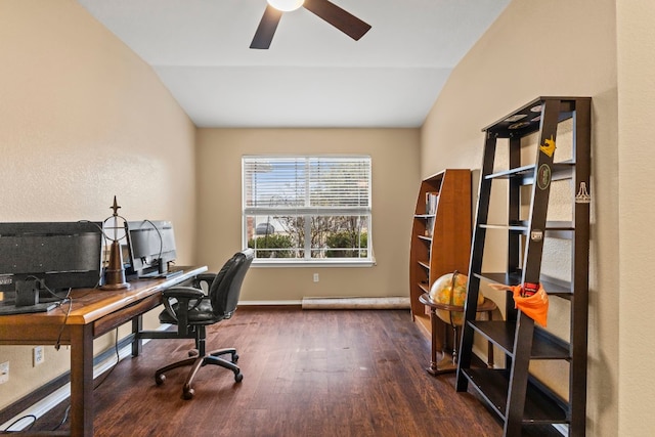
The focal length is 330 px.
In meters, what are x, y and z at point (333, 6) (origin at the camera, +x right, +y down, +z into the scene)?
(0.03, -1.24, 1.95)

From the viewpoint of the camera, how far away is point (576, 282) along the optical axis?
1651 millimetres

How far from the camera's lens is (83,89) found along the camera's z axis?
8.23ft

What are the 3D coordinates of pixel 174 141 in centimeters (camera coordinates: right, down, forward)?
(-180, -90, 393)

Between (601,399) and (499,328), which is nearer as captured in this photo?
(601,399)

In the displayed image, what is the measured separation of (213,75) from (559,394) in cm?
393

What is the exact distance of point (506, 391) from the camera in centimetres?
201

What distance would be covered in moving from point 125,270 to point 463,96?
3356mm

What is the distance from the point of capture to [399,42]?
297cm

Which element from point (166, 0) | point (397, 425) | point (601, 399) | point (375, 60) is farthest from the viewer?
point (375, 60)

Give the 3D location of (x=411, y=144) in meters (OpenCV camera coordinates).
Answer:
(1.18, -1.03, 4.66)

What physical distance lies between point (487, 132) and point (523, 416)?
5.62 feet

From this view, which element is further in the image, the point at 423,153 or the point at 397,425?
the point at 423,153

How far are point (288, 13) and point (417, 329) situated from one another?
328 centimetres

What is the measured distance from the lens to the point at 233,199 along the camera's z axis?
15.2 ft

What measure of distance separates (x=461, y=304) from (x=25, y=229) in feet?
9.09

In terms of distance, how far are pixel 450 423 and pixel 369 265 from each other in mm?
2673

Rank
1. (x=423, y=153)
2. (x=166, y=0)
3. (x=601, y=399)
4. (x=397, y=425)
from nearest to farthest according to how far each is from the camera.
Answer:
1. (x=601, y=399)
2. (x=397, y=425)
3. (x=166, y=0)
4. (x=423, y=153)

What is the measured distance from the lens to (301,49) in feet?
10.2

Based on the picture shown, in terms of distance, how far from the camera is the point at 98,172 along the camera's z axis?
8.77ft

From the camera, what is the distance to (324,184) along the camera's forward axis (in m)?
4.70

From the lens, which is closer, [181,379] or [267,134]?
[181,379]

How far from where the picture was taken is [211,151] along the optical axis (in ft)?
15.1
